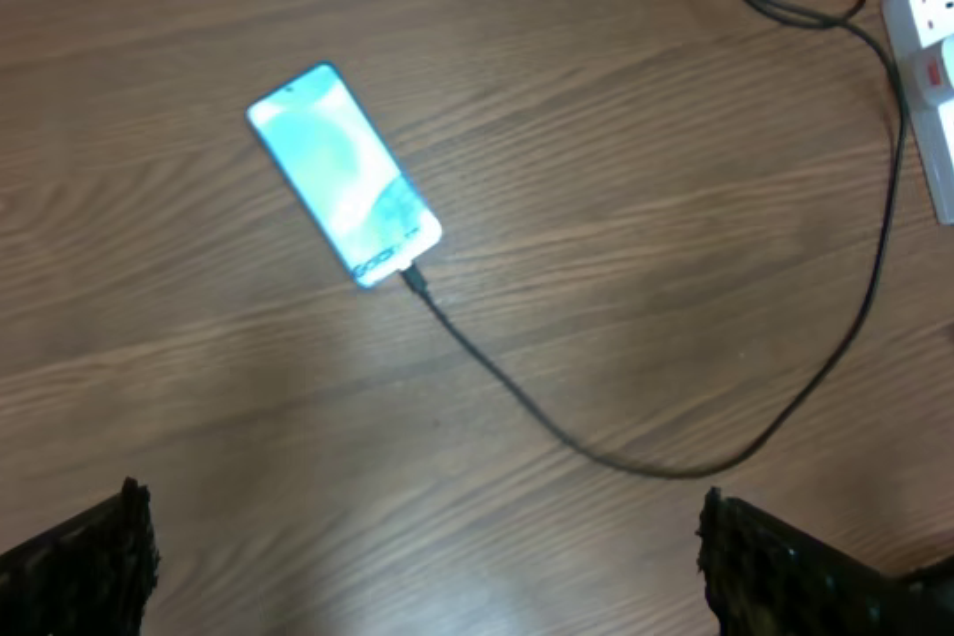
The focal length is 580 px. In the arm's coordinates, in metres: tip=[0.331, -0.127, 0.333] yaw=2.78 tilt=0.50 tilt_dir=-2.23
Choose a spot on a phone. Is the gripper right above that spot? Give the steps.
Phone: at (354, 188)
Going straight down, the gripper lands at: (355, 373)
Error right in the image ≈ -0.003 m
Error up in the image ≈ 0.138 m
Image right, in the arm's axes = (cos(yaw), sin(yaw)) = (cos(2.78), sin(2.78)) = (-0.935, 0.354)
Image up, in the arm's axes = (-sin(yaw), cos(yaw)) = (-0.354, -0.935)
Move = error right * image right + error up * image up = -0.003 * (-0.935, 0.354) + 0.138 * (-0.354, -0.935) = (-0.046, -0.130) m
New position = tip + move = (0.331, -0.127) + (-0.046, -0.130) = (0.285, -0.257) m
Length of the move = sqrt((-0.046)^2 + (-0.130)^2) = 0.138 m
Lined up (within 0.02 m)? 0.138 >= 0.02, so no
